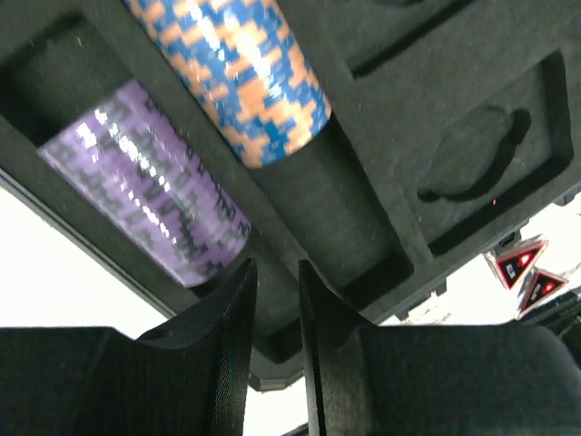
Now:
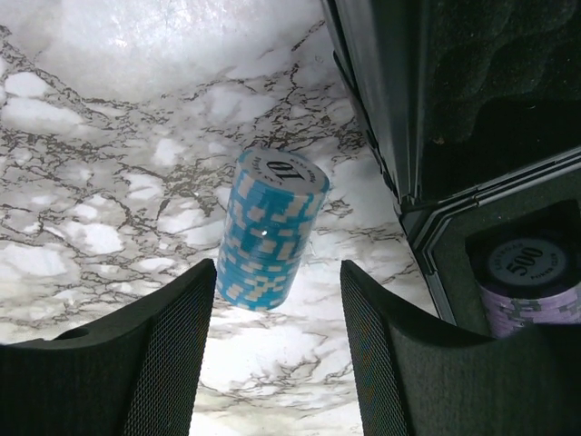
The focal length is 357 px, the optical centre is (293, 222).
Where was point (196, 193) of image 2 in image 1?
out of view
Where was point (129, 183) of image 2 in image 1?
out of view
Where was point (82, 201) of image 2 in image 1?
out of view
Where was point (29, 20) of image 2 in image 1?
out of view
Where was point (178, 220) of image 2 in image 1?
out of view
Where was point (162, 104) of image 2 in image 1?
out of view
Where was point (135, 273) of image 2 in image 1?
out of view
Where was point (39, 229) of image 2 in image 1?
out of view
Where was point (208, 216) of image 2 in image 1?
out of view
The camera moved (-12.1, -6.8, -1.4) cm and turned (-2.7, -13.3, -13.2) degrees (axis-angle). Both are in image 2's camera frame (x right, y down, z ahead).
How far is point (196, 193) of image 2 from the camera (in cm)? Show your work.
Match in image 1: out of view, so can't triangulate
Depth by eye ≈ 17.9 cm
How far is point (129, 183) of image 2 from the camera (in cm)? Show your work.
Match in image 1: out of view, so can't triangulate
Depth by eye ≈ 17.5 cm
